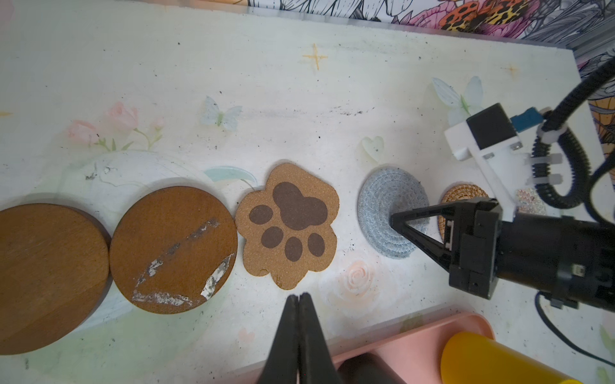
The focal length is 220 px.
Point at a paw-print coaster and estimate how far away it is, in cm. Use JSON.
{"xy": [289, 222], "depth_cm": 23.9}
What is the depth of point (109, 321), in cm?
19.2
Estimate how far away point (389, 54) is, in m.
0.322
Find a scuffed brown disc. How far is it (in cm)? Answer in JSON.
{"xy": [173, 249], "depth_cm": 20.3}
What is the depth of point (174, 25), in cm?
24.8
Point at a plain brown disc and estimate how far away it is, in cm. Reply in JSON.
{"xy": [46, 272], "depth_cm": 17.7}
